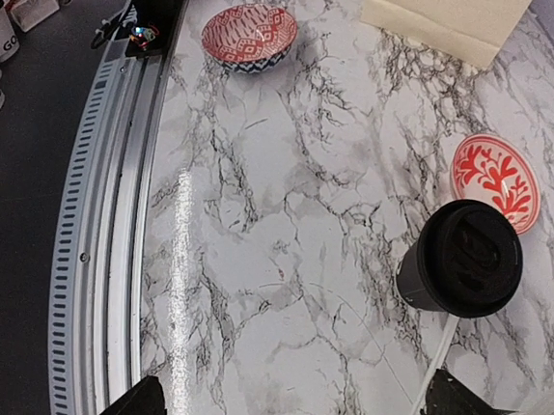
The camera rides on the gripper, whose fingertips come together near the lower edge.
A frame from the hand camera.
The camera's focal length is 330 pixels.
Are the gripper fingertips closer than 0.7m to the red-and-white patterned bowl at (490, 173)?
yes
